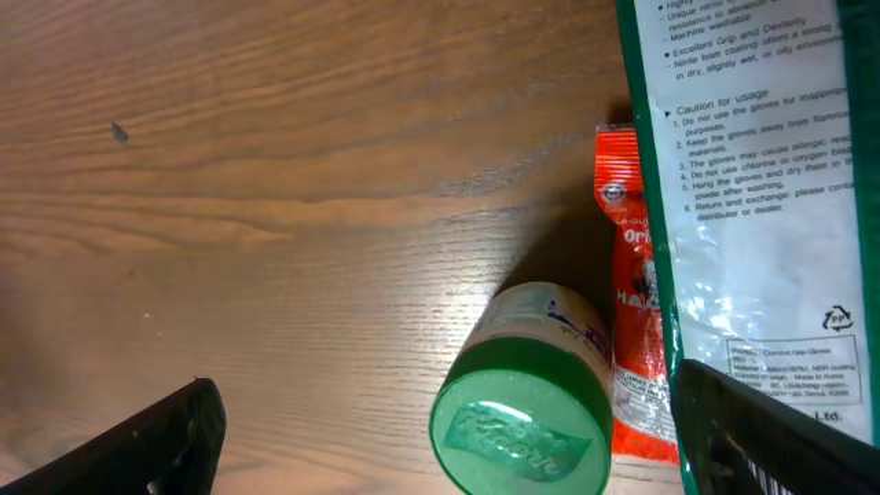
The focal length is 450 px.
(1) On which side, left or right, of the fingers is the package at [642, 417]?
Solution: right
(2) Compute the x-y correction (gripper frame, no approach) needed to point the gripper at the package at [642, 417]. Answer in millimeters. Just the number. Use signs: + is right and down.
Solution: [92, 82]
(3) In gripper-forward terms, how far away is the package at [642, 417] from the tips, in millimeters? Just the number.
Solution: 78
